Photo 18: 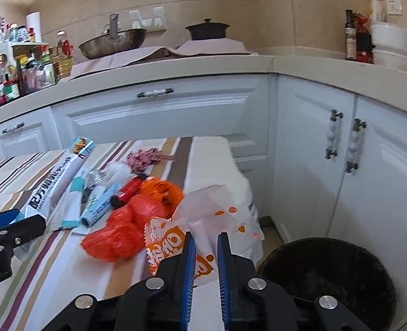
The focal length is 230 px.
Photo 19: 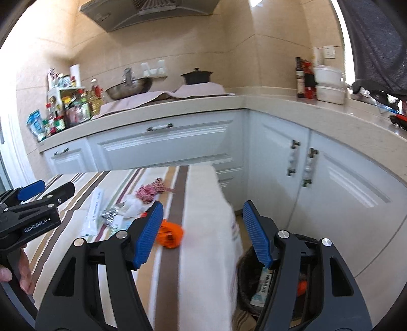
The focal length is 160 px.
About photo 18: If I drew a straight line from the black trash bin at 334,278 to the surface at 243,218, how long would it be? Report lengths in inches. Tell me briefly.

It's about 16.9 inches.

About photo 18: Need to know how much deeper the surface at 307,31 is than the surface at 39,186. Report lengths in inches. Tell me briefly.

It's 22.0 inches farther away.

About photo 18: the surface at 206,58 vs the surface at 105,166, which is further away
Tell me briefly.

the surface at 206,58

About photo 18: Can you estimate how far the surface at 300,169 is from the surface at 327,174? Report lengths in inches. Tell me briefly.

About 6.0 inches, straight-line.

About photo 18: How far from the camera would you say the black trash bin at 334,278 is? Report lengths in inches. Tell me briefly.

Depth: 15.7 inches.

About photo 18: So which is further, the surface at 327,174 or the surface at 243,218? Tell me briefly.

The surface at 327,174 is farther.

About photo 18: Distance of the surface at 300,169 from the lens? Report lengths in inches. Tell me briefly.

Looks like 26.8 inches.

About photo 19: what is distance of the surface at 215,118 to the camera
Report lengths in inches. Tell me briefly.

Maybe 27.3 inches.

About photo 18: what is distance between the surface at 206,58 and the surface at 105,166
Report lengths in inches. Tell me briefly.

Straight line: 18.6 inches.

